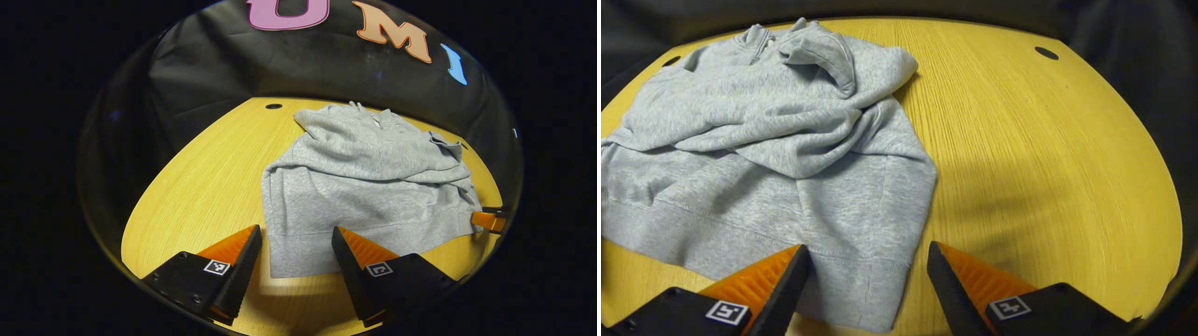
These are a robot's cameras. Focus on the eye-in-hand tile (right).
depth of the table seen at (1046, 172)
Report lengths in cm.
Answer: 20.3 centimeters or so.
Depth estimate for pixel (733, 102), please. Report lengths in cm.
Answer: I'd estimate 17.8 centimeters.
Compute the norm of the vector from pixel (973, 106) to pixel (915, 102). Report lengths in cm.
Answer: roughly 6.7 centimeters
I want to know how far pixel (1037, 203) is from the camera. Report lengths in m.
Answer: 0.184 meters or so.
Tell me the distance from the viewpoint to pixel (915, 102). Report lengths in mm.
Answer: Estimated at 256 millimeters.
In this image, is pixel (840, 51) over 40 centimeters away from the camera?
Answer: no
